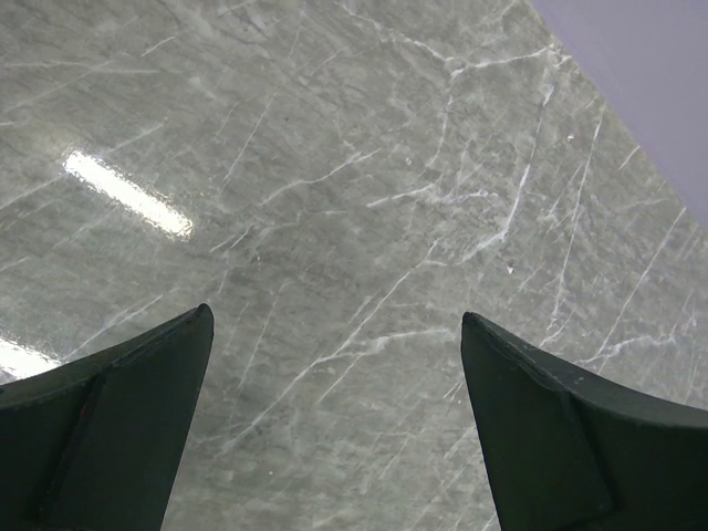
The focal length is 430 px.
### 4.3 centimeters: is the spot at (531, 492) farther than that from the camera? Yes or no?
yes

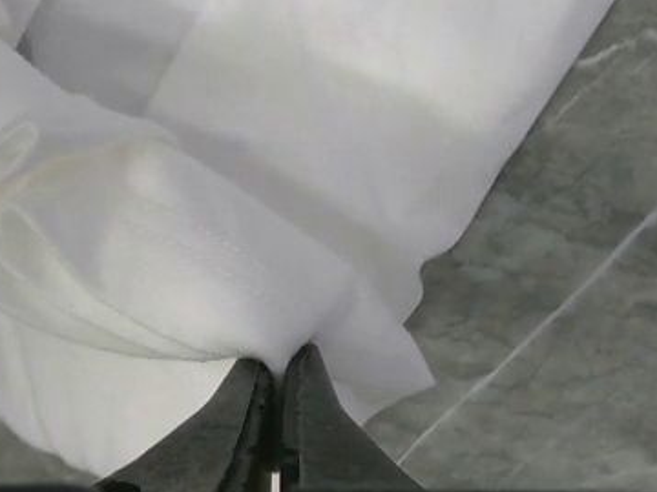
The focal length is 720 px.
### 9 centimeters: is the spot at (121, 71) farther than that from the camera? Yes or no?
yes

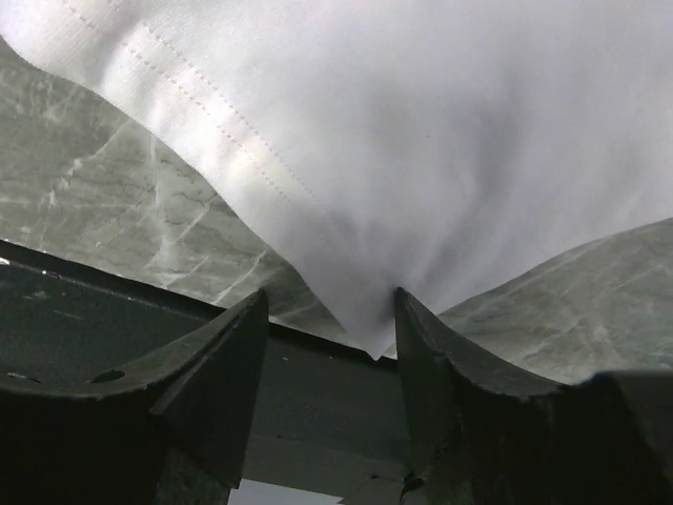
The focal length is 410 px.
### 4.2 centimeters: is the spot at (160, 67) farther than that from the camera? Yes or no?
yes

